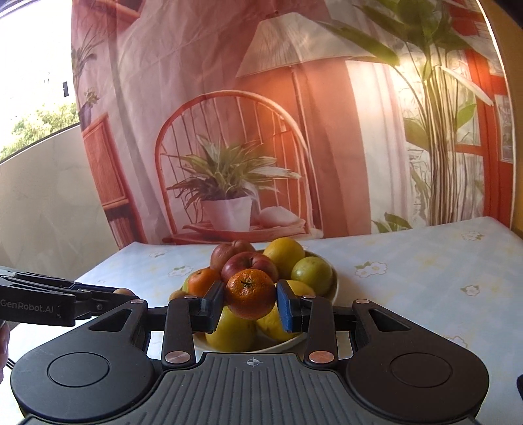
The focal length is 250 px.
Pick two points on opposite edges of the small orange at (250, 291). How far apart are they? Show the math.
Real size ~ 3.0 cm
Endpoints: (250, 268), (250, 319)
Size in pixels = 319 - 268 = 51 px
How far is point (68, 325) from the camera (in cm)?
10.2
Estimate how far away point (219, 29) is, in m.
0.402
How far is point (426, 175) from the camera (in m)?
0.390
